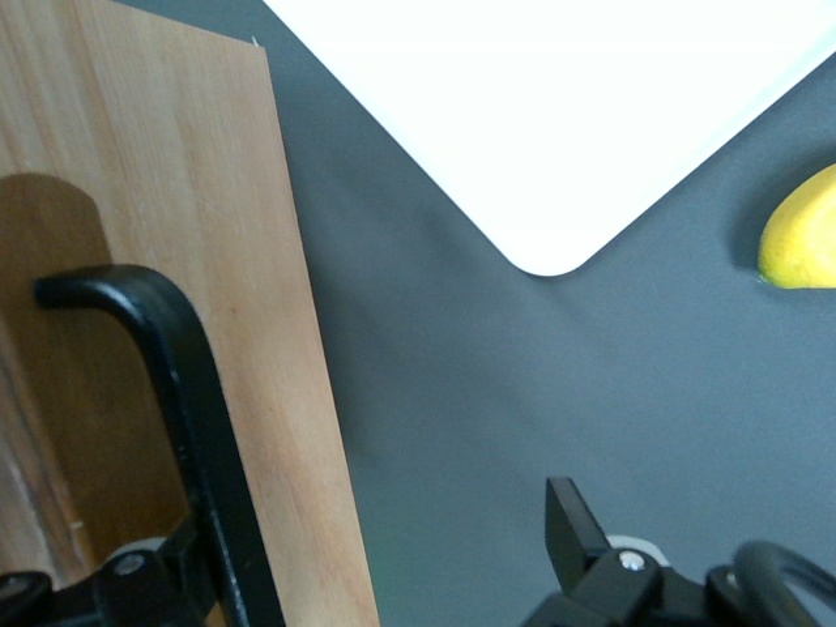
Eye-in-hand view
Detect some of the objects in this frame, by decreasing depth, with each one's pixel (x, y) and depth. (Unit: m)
1. white cutting board: [553, 126]; 0.313 m
2. yellow lemon: [797, 250]; 0.260 m
3. wooden box with handle: [128, 135]; 0.147 m

